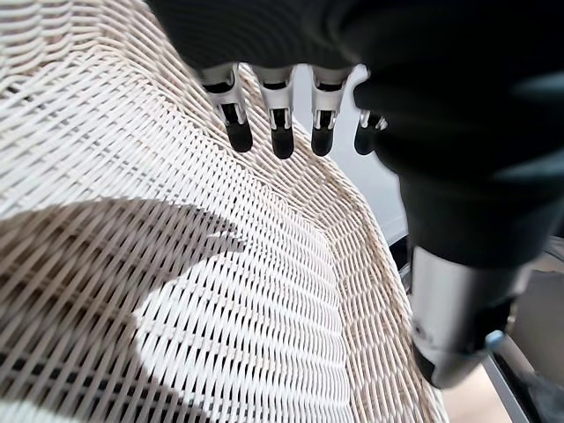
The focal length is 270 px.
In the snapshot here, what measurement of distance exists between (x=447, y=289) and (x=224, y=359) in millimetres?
136

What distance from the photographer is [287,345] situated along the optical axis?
0.201 metres

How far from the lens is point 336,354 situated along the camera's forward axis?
0.769 ft

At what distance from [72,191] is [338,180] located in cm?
24.3

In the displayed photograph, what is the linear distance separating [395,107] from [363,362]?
23.4 centimetres

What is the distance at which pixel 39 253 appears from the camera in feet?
0.378

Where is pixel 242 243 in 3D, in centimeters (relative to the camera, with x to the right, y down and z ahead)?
(-3.6, 1.3, 22.0)

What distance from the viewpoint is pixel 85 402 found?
104mm

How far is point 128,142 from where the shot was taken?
7.07 inches

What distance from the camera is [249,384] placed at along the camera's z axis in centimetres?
16.4

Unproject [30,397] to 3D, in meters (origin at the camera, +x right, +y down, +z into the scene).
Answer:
(-0.089, 0.059, 0.094)

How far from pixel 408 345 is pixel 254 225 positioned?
163 millimetres

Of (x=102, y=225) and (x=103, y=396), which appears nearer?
(x=103, y=396)

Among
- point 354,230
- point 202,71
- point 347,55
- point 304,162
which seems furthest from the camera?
point 354,230

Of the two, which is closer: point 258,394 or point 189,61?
point 189,61

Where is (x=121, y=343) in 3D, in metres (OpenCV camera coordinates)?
(-0.074, 0.051, 0.123)

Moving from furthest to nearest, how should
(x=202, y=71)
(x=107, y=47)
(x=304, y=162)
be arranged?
(x=304, y=162) > (x=107, y=47) > (x=202, y=71)

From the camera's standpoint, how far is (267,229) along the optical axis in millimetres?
256

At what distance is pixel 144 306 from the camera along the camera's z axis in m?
0.139

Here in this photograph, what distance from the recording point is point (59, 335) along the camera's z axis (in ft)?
0.354

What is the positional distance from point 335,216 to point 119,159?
0.236m

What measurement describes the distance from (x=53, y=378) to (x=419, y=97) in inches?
5.68
